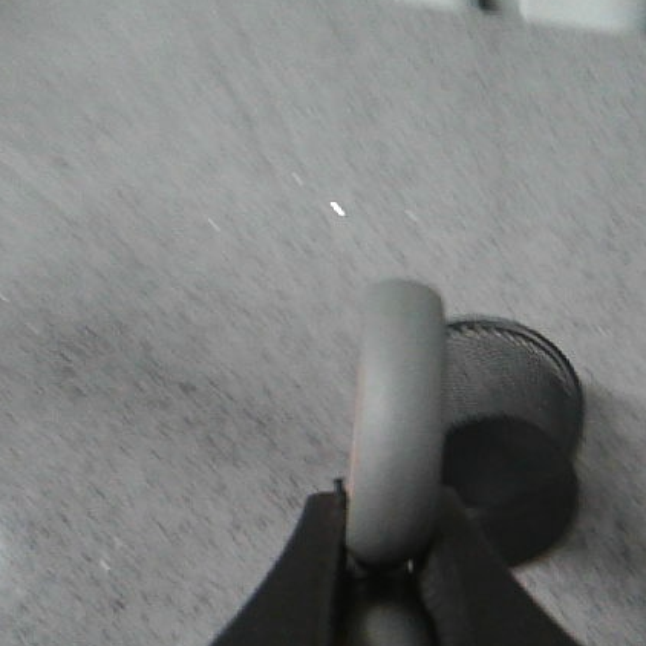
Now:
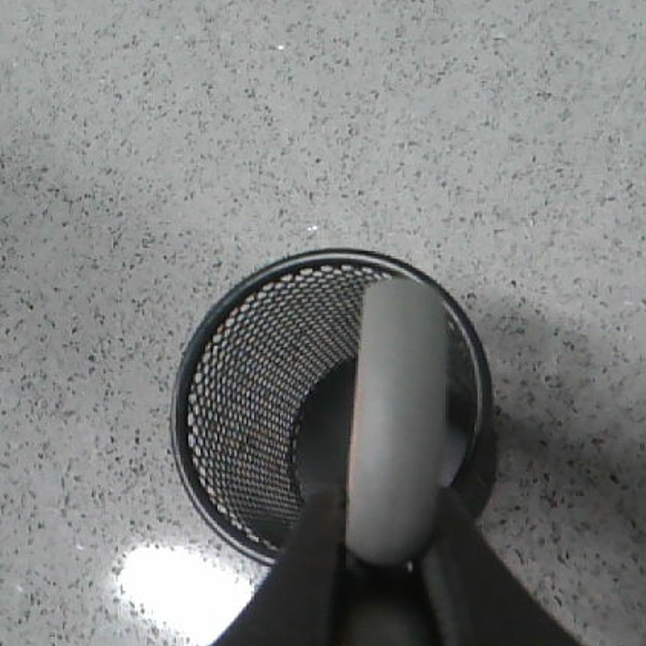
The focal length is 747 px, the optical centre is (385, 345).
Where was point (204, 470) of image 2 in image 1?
hidden
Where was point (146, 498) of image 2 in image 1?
hidden
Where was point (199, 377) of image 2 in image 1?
hidden
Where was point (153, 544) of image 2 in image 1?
hidden
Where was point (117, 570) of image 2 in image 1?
hidden
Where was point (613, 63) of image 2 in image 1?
out of view
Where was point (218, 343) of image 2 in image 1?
hidden
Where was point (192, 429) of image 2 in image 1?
hidden
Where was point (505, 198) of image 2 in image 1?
[583, 312]
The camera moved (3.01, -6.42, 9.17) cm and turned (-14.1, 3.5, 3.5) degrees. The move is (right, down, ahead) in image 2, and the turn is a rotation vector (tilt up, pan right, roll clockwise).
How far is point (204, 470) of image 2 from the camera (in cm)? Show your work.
In image 1: hidden, so can't triangulate
Depth ≈ 21.2 cm
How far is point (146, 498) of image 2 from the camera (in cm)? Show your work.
In image 1: hidden, so can't triangulate
Depth ≈ 30.7 cm
